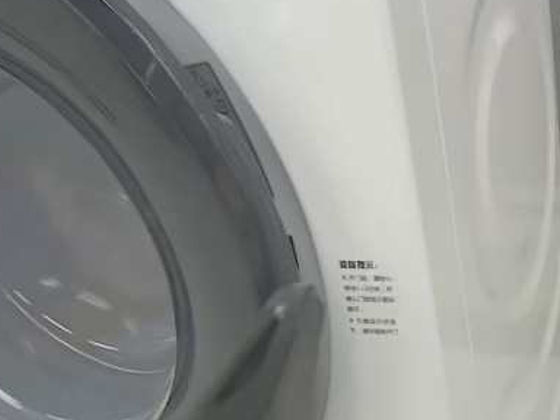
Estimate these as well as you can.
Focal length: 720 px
In this picture, how far from the camera is the surface at x=422, y=94?
Options: 37.3 cm | 12.8 cm | 21.8 cm
37.3 cm
Give the 3D distance separating the machine @ x=463, y=296 and the surface at x=295, y=159.
Options: 13.4 cm | 19.2 cm
13.4 cm
What's the distance from my viewpoint to the machine @ x=463, y=296?
Options: 85.8 cm | 171.1 cm | 43.1 cm | 21.6 cm
43.1 cm
In three-dimensional space, how far apart are the surface at x=200, y=53 and the surface at x=148, y=250?
Options: 6.9 cm | 69.9 cm | 15.0 cm | 32.4 cm
15.0 cm
Compare the depth of the surface at x=295, y=159 and the surface at x=503, y=209; which is closer to the camera?
Options: the surface at x=295, y=159 | the surface at x=503, y=209
the surface at x=295, y=159
Give me the range from the camera to the surface at x=94, y=355.
Options: 98.2 cm | 57.8 cm
57.8 cm
Estimate depth: the surface at x=148, y=250.
Options: 432.9 cm | 102.2 cm | 49.7 cm | 210.3 cm
49.7 cm
Quick one: the surface at x=12, y=204 nearer the lens than the surface at x=200, y=53?
Options: No | Yes
No
